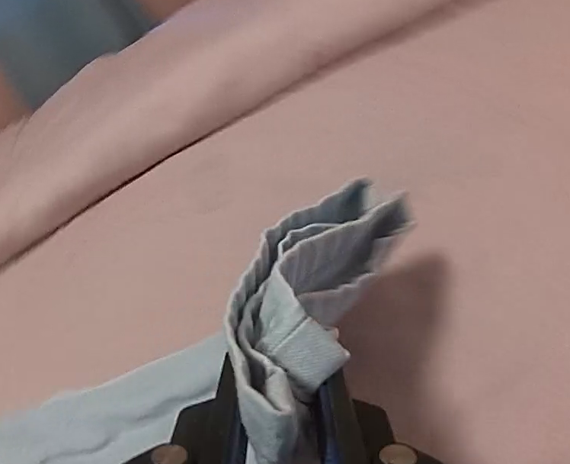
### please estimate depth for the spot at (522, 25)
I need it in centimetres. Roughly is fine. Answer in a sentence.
In this image, the depth of the spot at (522, 25) is roughly 37 centimetres.

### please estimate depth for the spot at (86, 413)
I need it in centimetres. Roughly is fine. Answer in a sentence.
In this image, the depth of the spot at (86, 413) is roughly 25 centimetres.

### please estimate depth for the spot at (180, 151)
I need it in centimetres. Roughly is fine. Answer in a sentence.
In this image, the depth of the spot at (180, 151) is roughly 54 centimetres.

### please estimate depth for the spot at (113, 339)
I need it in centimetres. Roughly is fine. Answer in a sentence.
In this image, the depth of the spot at (113, 339) is roughly 32 centimetres.

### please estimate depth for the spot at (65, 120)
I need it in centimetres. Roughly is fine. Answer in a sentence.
In this image, the depth of the spot at (65, 120) is roughly 86 centimetres.

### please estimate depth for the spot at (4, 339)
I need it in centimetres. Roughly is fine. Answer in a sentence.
In this image, the depth of the spot at (4, 339) is roughly 42 centimetres.

